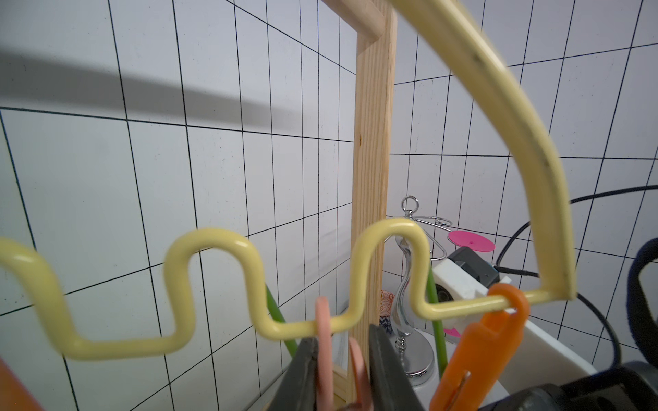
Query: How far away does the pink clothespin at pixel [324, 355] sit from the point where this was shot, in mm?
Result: About 75 mm
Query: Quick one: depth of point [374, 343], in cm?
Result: About 8.1 cm
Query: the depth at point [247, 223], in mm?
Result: About 379 mm
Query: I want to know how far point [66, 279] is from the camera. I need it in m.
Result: About 0.220 m
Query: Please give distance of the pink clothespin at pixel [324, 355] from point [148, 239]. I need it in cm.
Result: About 29.2 cm
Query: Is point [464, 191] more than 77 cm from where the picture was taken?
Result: Nope
